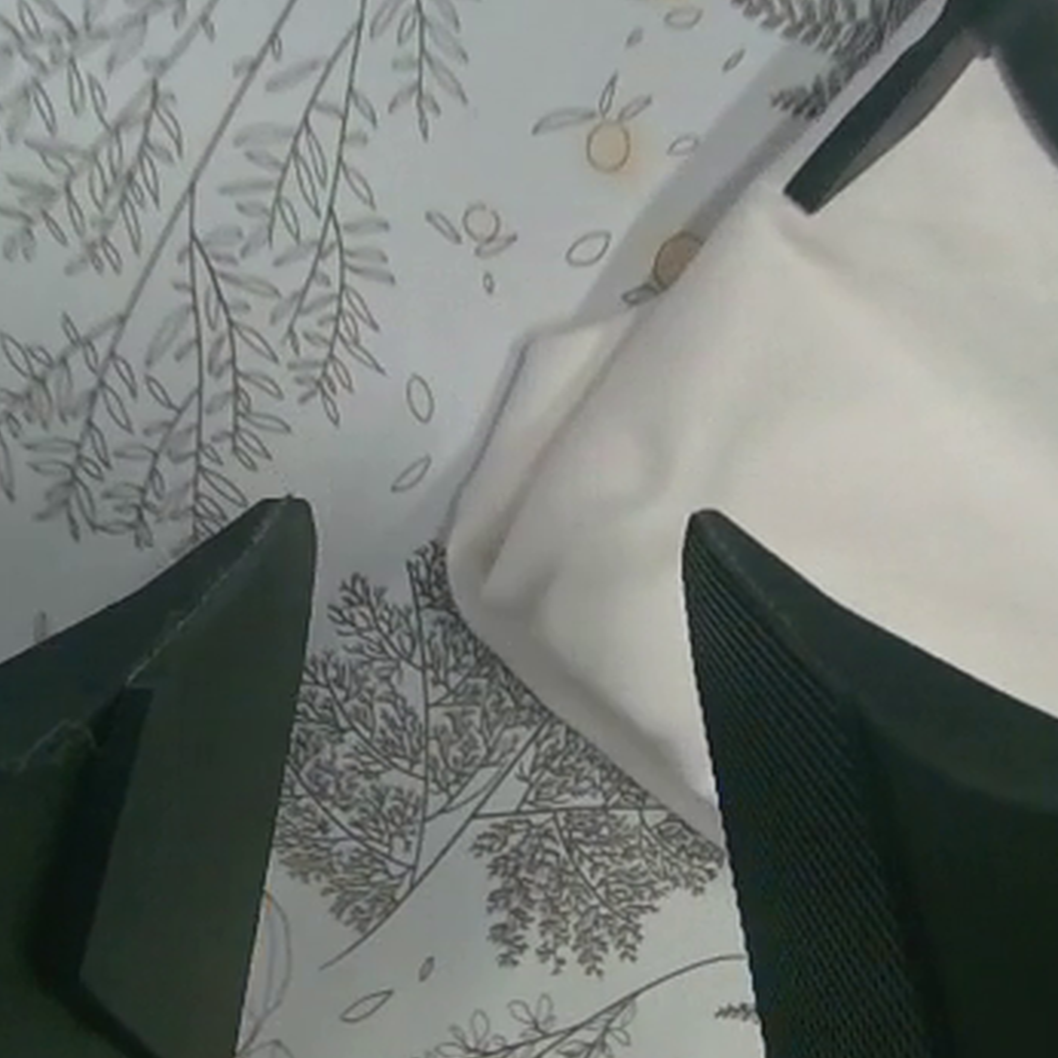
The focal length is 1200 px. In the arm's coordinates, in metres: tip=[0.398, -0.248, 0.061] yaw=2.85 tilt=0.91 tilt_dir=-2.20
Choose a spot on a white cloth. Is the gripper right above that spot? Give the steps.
White cloth: at (885, 377)
Spot straight below the gripper: (379, 491)
Gap right in the image ≈ 0.079 m
Gap up in the image ≈ 0.018 m
Image right, in the arm's axes = (cos(yaw), sin(yaw)) = (cos(2.85), sin(2.85)) = (-0.958, 0.287)
Image up, in the arm's axes = (-sin(yaw), cos(yaw)) = (-0.287, -0.958)
Move = gap right · image right + gap up · image up = 0.079 · (-0.958, 0.287) + 0.018 · (-0.287, -0.958) = (-0.081, 0.005) m
New position = tip + move = (0.398, -0.248) + (-0.081, 0.005) = (0.317, -0.243) m
Length of the move = √((-0.081)² + 0.005²) = 0.081 m
Lined up (within 0.02 m)? 0.081 ≥ 0.02, so no
